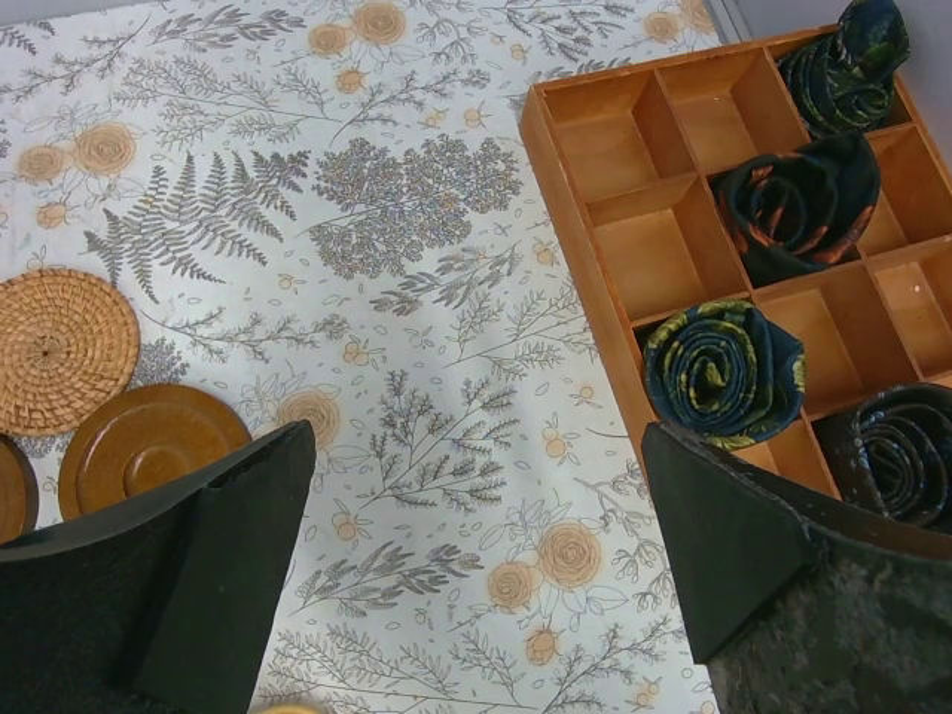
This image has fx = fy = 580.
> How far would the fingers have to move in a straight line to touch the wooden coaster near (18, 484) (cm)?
32.6
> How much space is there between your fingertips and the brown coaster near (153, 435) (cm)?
27.7
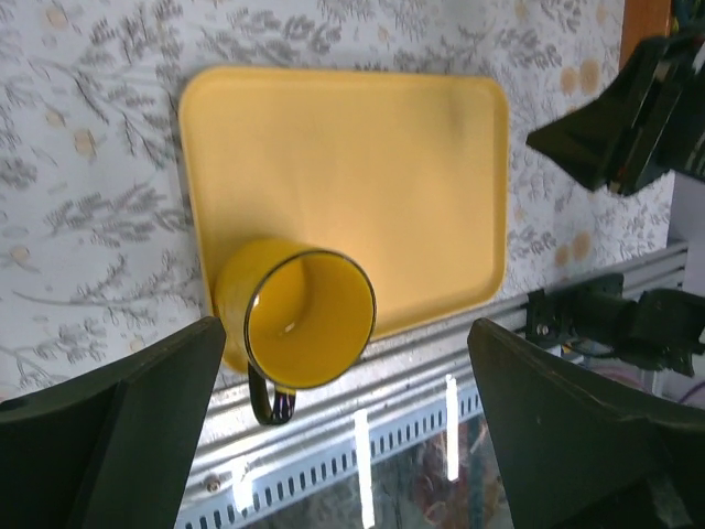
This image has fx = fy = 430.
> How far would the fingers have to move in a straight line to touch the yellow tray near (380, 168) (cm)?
24.2
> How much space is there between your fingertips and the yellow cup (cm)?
19.0
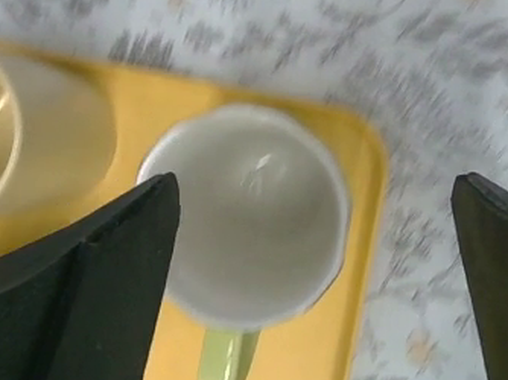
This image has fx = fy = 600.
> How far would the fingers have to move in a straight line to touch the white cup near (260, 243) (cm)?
16.7
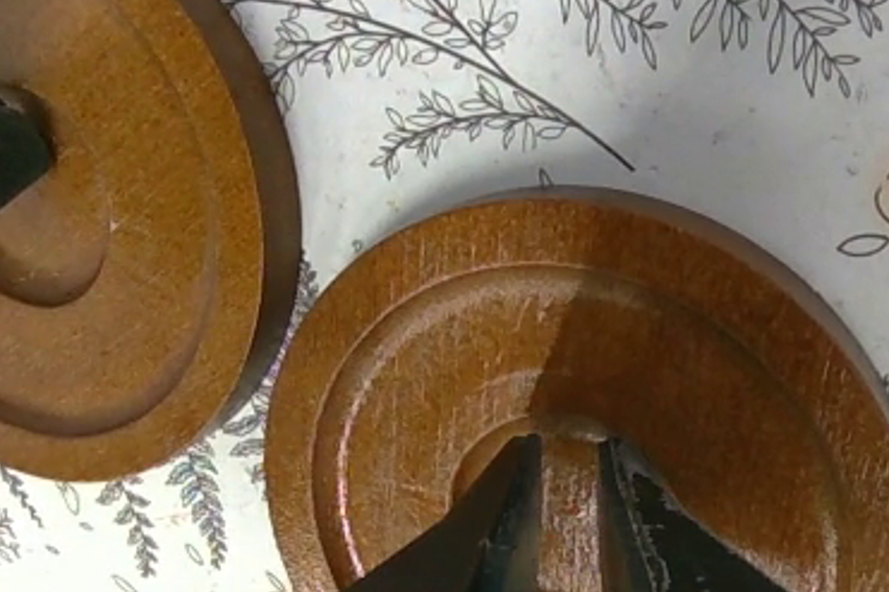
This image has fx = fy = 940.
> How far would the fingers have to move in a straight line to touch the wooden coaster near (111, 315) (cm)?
8.8
